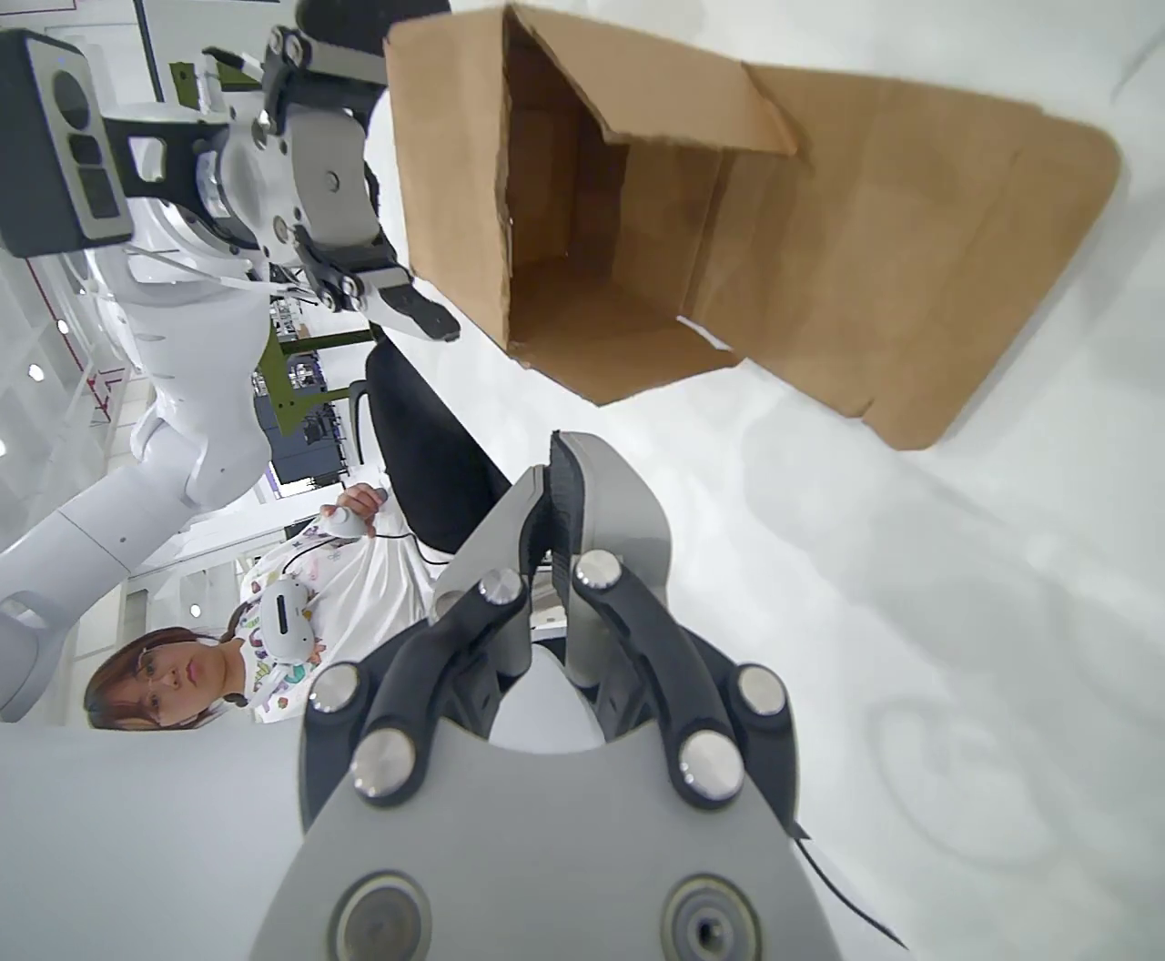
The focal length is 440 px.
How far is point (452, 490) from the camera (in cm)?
69.6
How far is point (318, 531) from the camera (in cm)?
86.0
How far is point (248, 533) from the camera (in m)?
4.728
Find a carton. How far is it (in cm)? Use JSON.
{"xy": [637, 210], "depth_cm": 17.4}
